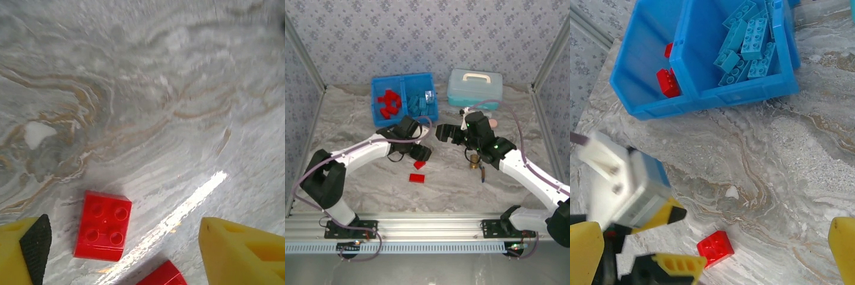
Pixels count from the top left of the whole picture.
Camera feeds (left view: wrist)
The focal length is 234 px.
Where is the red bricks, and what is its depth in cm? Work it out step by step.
Pixel: (103, 225)
Endpoints: (97, 259), (109, 194)
Size in the image = sqrt((109 - 97)^2 + (259 - 194)^2) = 66 px
True size: about 4.5 cm
Distance = focal length * true size / size in the image = 234 * 4.5 / 66 = 16.0 cm
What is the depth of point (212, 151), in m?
0.192
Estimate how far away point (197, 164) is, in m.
0.189
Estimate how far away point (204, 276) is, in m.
0.187
